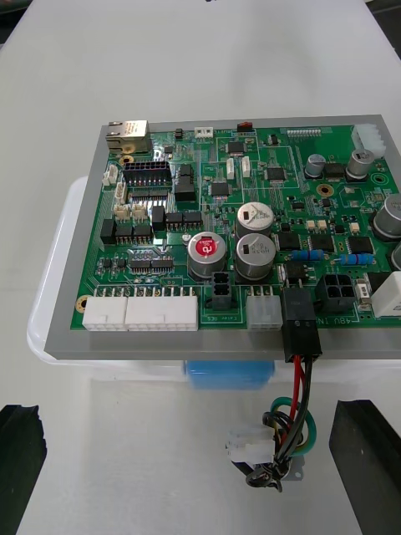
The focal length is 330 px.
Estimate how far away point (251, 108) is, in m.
0.485
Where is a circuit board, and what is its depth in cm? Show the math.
Location: (276, 173)
Edge pixels: (92, 230), (371, 225)
Apparent size = sqrt((371 - 92)^2 + (230 - 225)^2) = 279 px
Actual size: about 15.0 cm
Depth = focal length * actual size / apparent size = 330 * 15.0 / 279 = 17.7 cm
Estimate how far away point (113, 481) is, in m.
0.250
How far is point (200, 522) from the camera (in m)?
0.232
